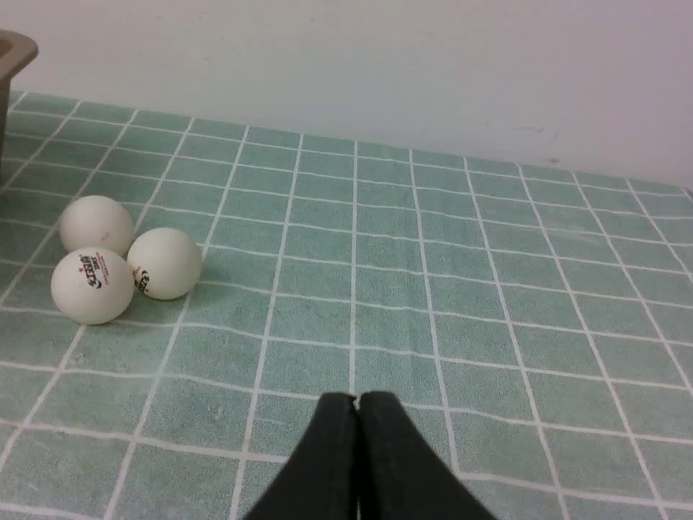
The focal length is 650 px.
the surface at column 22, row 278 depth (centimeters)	37
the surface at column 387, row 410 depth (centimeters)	11
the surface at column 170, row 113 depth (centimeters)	59
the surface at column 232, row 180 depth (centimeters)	50
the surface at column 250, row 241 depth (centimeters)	44
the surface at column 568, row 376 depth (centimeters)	37
